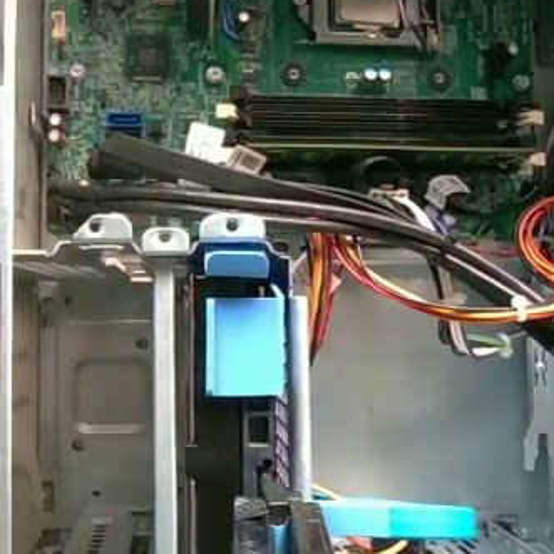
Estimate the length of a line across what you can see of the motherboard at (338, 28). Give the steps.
True span ≈ 24.5 cm
Edge pixels: (47, 28), (531, 28)
Apparent span = 531 - 47 = 484 px
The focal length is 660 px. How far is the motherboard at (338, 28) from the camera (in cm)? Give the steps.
Distance = focal length · true span / apparent span = 660 · 24.5 / 484 = 33.4 cm
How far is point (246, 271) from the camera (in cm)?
17.4
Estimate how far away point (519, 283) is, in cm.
25.1
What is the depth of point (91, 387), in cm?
32.2
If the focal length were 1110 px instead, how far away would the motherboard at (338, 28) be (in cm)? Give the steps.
Distance = focal length · true span / apparent span = 1110 · 24.5 / 484 = 56.2 cm
